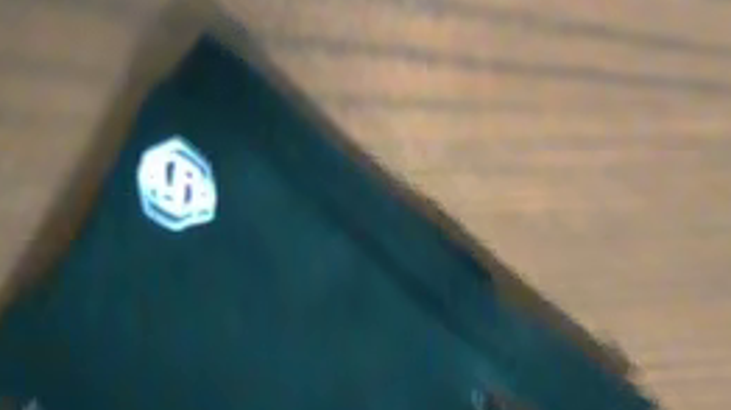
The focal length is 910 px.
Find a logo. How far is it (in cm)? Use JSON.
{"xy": [177, 188], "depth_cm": 20.5}
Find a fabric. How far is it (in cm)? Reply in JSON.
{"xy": [244, 352], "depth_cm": 20.3}
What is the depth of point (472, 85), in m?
0.237
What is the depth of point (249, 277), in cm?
20.5
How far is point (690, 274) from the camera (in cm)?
24.6
